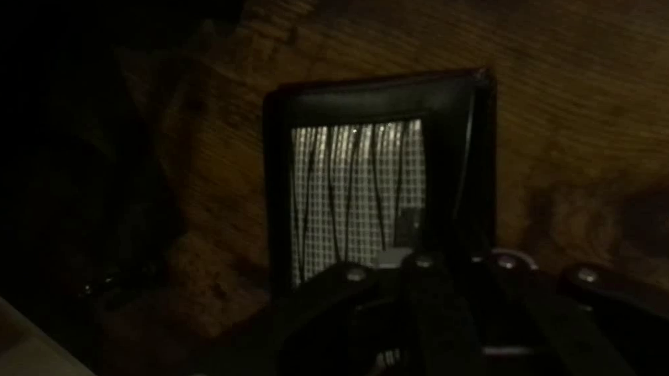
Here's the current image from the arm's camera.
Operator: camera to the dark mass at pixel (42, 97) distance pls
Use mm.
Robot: 271
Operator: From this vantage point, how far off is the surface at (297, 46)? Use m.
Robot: 0.213
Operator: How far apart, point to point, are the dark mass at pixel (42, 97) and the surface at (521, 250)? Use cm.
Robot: 25.5
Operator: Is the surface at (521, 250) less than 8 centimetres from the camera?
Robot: no
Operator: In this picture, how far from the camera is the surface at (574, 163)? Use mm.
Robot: 172
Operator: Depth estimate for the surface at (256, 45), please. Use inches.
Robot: 8.7
